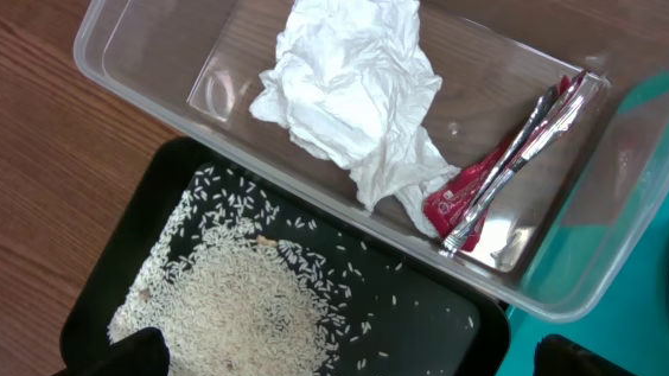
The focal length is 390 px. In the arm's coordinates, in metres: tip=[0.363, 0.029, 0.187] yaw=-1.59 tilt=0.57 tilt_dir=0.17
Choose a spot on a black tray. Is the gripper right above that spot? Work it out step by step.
Black tray: at (441, 357)
Going straight down, the gripper lands at: (382, 286)
Offset right in the picture ≈ 0.043 m
Offset up in the picture ≈ -0.050 m
Picture right, in the arm's axes = (cos(yaw), sin(yaw)) = (cos(-1.59), sin(-1.59)) = (-0.019, -1.000)
Picture up, in the arm's axes = (-sin(yaw), cos(yaw)) = (1.000, -0.019)
Move = offset right × picture right + offset up × picture up = 0.043 × (-0.019, -1.000) + (-0.050) × (1.000, -0.019) = (-0.051, -0.042) m
New position = tip + move = (0.363, 0.029) + (-0.051, -0.042) = (0.312, -0.013) m
Length of the move = √((-0.051)² + (-0.042)²) = 0.066 m
Lined up (within 0.02 m)? 0.066 ≥ 0.02, so no
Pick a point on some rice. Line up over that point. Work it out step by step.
Rice: at (247, 320)
Going straight down, the gripper lands at: (382, 286)
Offset right in the picture ≈ -0.103 m
Offset up in the picture ≈ -0.028 m
Picture right, in the arm's axes = (cos(yaw), sin(yaw)) = (cos(-1.59), sin(-1.59)) = (-0.019, -1.000)
Picture up, in the arm's axes = (-sin(yaw), cos(yaw)) = (1.000, -0.019)
Move = offset right × picture right + offset up × picture up = -0.103 × (-0.019, -1.000) + (-0.028) × (1.000, -0.019) = (-0.026, 0.104) m
New position = tip + move = (0.363, 0.029) + (-0.026, 0.104) = (0.337, 0.133) m
Length of the move = √((-0.026)² + 0.104²) = 0.107 m
Lined up already (within 0.02 m)? 0.107 ≥ 0.02, so no
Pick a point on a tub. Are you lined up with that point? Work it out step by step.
Tub: at (634, 236)
Going straight down, the gripper lands at: (382, 286)
Offset right in the picture ≈ 0.120 m
Offset up in the picture ≈ 0.032 m
Picture right, in the arm's axes = (cos(yaw), sin(yaw)) = (cos(-1.59), sin(-1.59)) = (-0.019, -1.000)
Picture up, in the arm's axes = (-sin(yaw), cos(yaw)) = (1.000, -0.019)
Move = offset right × picture right + offset up × picture up = 0.120 × (-0.019, -1.000) + 0.032 × (1.000, -0.019) = (0.030, -0.121) m
New position = tip + move = (0.363, 0.029) + (0.030, -0.121) = (0.393, -0.092) m
Length of the move = √(0.030² + (-0.121)²) = 0.125 m
Lined up (within 0.02 m)? 0.125 ≥ 0.02, so no
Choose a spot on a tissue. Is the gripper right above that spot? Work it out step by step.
Tissue: at (346, 88)
Going straight down, the gripper lands at: (382, 286)
Offset right in the picture ≈ -0.024 m
Offset up in the picture ≈ 0.139 m
Picture right, in the arm's axes = (cos(yaw), sin(yaw)) = (cos(-1.59), sin(-1.59)) = (-0.019, -1.000)
Picture up, in the arm's axes = (-sin(yaw), cos(yaw)) = (1.000, -0.019)
Move = offset right × picture right + offset up × picture up = -0.024 × (-0.019, -1.000) + 0.139 × (1.000, -0.019) = (0.139, 0.021) m
New position = tip + move = (0.363, 0.029) + (0.139, 0.021) = (0.502, 0.050) m
Length of the move = √(0.139² + 0.021²) = 0.141 m
Lined up (within 0.02 m)? 0.141 ≥ 0.02, so no
